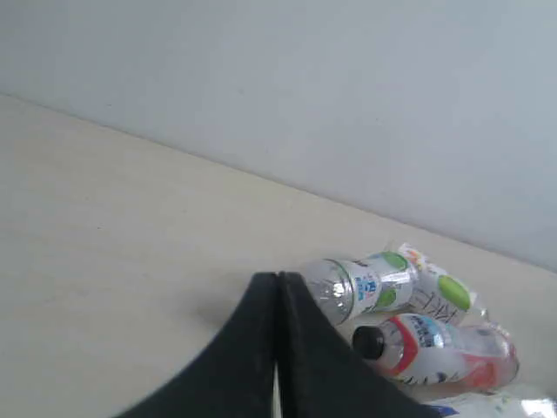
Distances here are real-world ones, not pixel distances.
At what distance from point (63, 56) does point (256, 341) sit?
63.8 centimetres

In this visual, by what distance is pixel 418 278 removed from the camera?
568 millimetres

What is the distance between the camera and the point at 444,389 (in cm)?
46.1

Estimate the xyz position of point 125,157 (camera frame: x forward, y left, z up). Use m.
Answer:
(0.607, 0.213, 0.046)

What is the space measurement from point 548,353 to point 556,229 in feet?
1.367

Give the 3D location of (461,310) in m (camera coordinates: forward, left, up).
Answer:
(0.548, -0.234, -0.153)

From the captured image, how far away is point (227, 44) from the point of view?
63.2cm

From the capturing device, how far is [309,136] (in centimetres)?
73.4

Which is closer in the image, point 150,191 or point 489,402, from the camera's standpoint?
point 489,402

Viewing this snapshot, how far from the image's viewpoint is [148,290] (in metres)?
0.407

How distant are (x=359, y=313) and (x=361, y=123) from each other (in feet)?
1.219

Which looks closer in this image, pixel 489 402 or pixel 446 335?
pixel 489 402

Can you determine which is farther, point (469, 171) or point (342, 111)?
point (469, 171)

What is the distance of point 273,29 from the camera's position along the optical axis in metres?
0.630

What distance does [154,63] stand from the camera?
24.76 inches

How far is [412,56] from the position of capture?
27.02 inches

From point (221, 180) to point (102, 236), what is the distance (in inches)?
10.05

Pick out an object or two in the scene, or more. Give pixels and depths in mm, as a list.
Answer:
- bottles [365,286]: 457 mm
